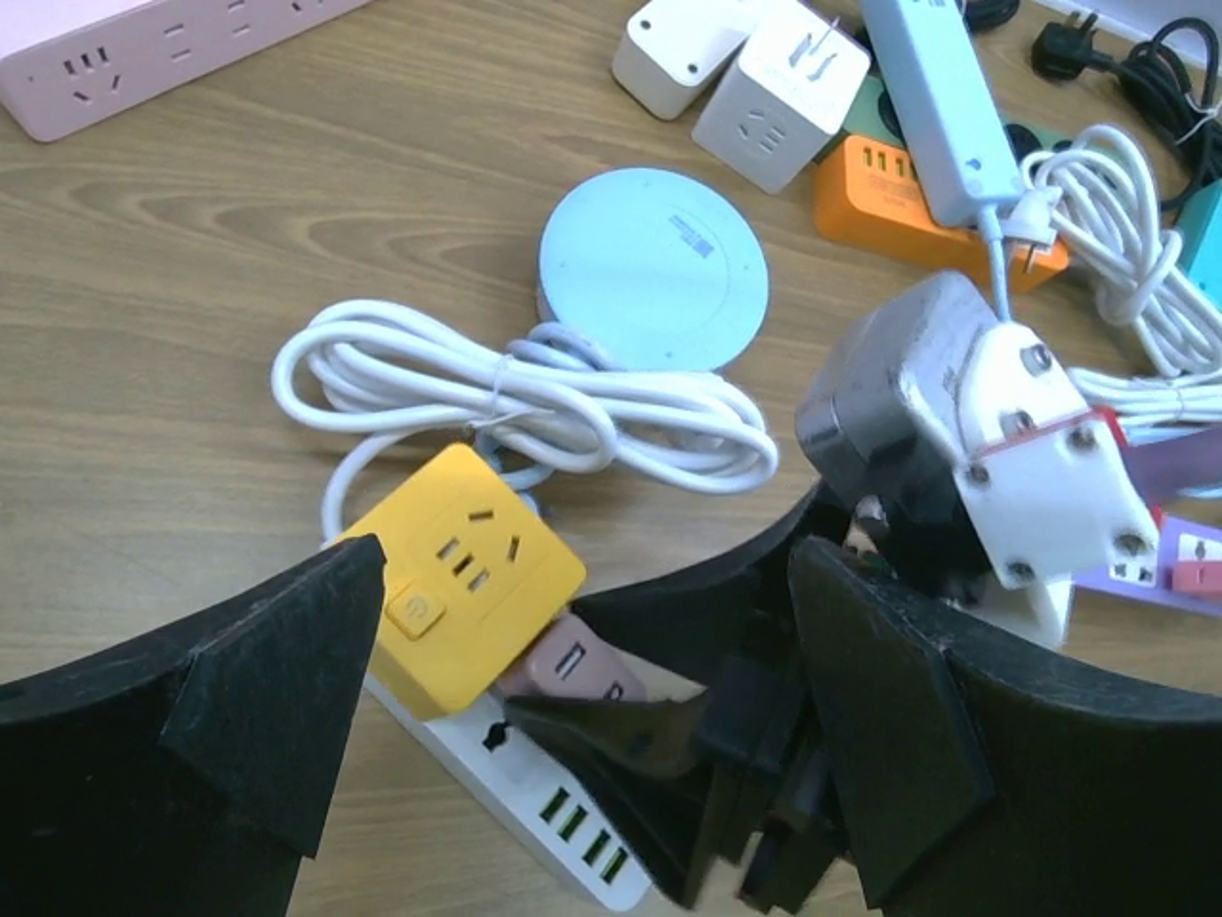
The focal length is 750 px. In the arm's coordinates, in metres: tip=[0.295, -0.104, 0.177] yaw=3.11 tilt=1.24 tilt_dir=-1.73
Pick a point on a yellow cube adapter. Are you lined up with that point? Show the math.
Yellow cube adapter: at (482, 574)
Spot straight below the gripper: (510, 602)
Error right in the picture: about -0.008 m
Error up in the picture: about 0.008 m
Picture right, in the arm's axes = (cos(yaw), sin(yaw)) = (cos(3.11), sin(3.11)) = (-1.000, 0.032)
Picture up, in the arm's axes = (-sin(yaw), cos(yaw)) = (-0.032, -1.000)
Move = error right * picture right + error up * picture up = -0.008 * (-1.000, 0.032) + 0.008 * (-0.032, -1.000) = (0.008, -0.008) m
New position = tip + move = (0.295, -0.104) + (0.008, -0.008) = (0.303, -0.112) m
Length of the move = sqrt(0.008^2 + (-0.008)^2) = 0.011 m
Lined up (within 0.02 m)? 0.011 < 0.02, so yes
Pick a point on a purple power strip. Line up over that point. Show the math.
Purple power strip: at (1186, 539)
Spot straight below the gripper: (510, 602)
Error right in the picture: about 0.384 m
Error up in the picture: about 0.058 m
Picture right, in the arm's axes = (cos(yaw), sin(yaw)) = (cos(3.11), sin(3.11)) = (-1.000, 0.032)
Picture up, in the arm's axes = (-sin(yaw), cos(yaw)) = (-0.032, -1.000)
Move = error right * picture right + error up * picture up = 0.384 * (-1.000, 0.032) + 0.058 * (-0.032, -1.000) = (-0.386, -0.046) m
New position = tip + move = (0.295, -0.104) + (-0.386, -0.046) = (-0.091, -0.150) m
Length of the move = sqrt((-0.386)^2 + (-0.046)^2) = 0.389 m
Already lined up (within 0.02 m)? 0.389 >= 0.02, so no
